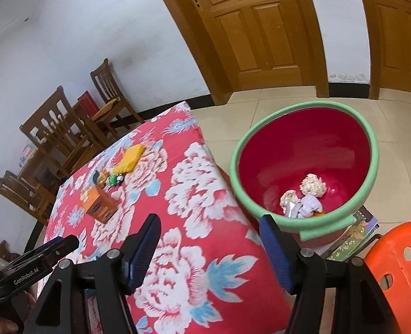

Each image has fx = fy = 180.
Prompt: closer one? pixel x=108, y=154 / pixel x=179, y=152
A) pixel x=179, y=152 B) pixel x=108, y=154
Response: A

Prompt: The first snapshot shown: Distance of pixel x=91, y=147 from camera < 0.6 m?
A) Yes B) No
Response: B

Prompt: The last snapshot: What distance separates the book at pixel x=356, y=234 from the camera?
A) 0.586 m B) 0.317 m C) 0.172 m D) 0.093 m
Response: B

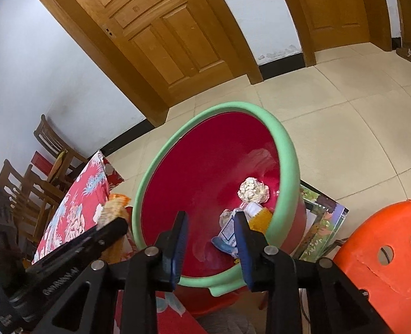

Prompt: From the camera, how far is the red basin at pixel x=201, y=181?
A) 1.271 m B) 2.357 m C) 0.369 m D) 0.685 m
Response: C

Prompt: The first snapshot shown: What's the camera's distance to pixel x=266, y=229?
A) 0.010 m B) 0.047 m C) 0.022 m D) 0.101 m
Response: D

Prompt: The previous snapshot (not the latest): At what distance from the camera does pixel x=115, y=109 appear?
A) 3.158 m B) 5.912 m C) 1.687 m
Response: C

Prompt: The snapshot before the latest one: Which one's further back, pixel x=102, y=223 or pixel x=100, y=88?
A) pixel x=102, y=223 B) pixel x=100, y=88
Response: B

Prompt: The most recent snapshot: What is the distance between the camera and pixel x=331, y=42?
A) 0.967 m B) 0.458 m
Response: A

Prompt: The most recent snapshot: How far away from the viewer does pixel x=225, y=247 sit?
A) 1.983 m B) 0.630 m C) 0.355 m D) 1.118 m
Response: C

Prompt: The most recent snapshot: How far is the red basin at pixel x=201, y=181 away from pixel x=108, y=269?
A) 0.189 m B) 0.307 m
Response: B

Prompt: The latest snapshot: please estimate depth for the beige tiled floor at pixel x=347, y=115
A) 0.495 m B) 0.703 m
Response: B

